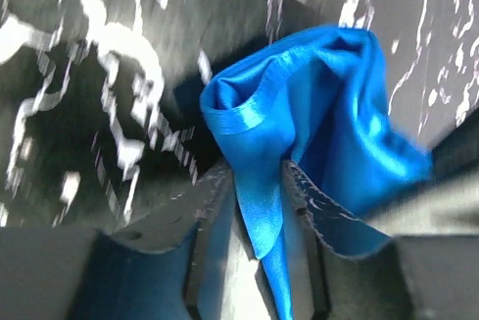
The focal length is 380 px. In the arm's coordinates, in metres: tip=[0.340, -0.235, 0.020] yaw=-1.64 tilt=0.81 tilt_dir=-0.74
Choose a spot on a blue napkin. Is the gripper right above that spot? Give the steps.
Blue napkin: pixel (304, 100)
Where the gripper would land: (256, 168)
Gap right in the image ≈ 0.013 m
Gap up in the image ≈ 0.028 m
Image right, in the arm's axes = (cos(yaw), sin(yaw)) = (cos(-1.64), sin(-1.64)) = (-0.069, -0.998)
Image up, in the arm's axes = (-sin(yaw), cos(yaw)) = (0.998, -0.069)
Move = gap right * image right + gap up * image up = 0.013 * (-0.069, -0.998) + 0.028 * (0.998, -0.069) = (0.027, -0.015) m
Target = tip + move = (0.340, -0.235) + (0.027, -0.015) = (0.367, -0.250) m
Distance to move = sqrt(0.027^2 + (-0.015)^2) = 0.031 m
Lined up (within 0.02 m)? 0.031 >= 0.02, so no
